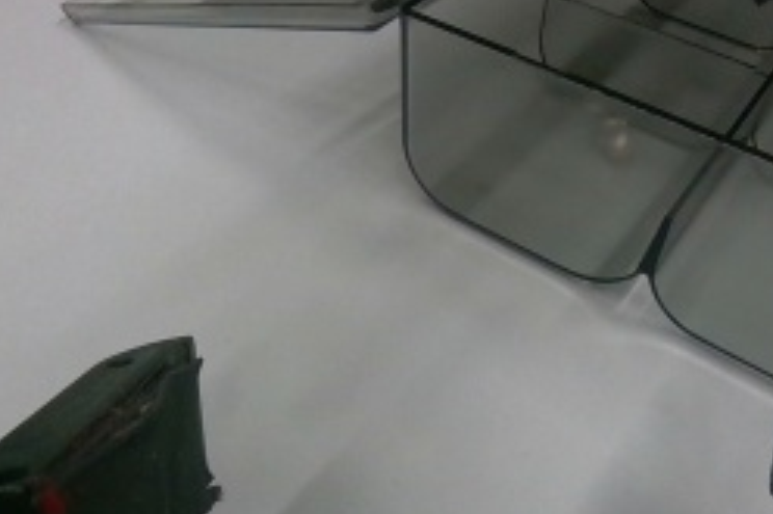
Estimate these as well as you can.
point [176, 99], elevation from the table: 0.0 centimetres
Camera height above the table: 11.0 centimetres
